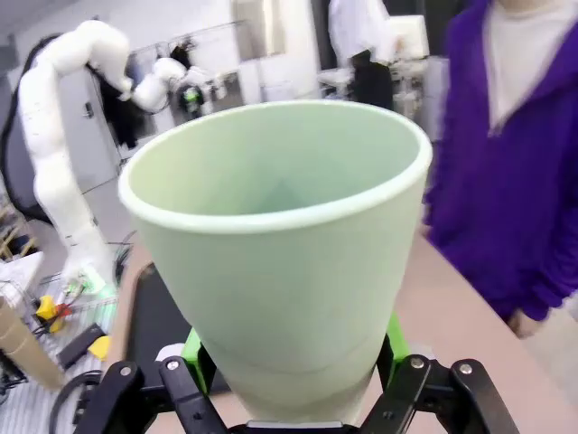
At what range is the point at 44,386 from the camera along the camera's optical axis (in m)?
0.52

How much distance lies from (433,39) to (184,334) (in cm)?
418.1

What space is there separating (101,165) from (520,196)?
394.5cm

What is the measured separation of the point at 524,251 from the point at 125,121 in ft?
12.10

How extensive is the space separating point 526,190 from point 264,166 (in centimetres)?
54.3

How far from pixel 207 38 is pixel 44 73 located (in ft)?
11.23

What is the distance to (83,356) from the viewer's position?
63.0 centimetres

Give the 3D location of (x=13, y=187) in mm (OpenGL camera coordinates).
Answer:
(-3724, 496, -3182)

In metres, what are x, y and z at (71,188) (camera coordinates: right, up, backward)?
(-0.552, 0.091, -0.682)

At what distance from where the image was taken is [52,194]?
64.2 cm

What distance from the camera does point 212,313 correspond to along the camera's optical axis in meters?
0.07

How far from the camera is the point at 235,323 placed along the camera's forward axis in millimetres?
69

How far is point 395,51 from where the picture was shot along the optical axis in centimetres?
199.0

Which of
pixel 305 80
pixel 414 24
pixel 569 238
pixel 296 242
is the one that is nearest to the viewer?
pixel 296 242

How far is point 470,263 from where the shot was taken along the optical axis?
607mm

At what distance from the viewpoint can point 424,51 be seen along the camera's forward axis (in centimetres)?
265.9

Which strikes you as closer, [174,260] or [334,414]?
[174,260]

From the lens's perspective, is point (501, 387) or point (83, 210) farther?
point (83, 210)

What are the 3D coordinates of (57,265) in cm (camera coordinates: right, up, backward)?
(-203.8, -34.7, -229.9)

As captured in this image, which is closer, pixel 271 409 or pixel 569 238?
pixel 271 409

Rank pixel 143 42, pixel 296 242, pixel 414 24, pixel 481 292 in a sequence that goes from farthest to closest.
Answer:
pixel 143 42, pixel 414 24, pixel 481 292, pixel 296 242

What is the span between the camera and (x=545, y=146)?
1.343 feet

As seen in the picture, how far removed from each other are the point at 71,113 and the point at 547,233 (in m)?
4.03
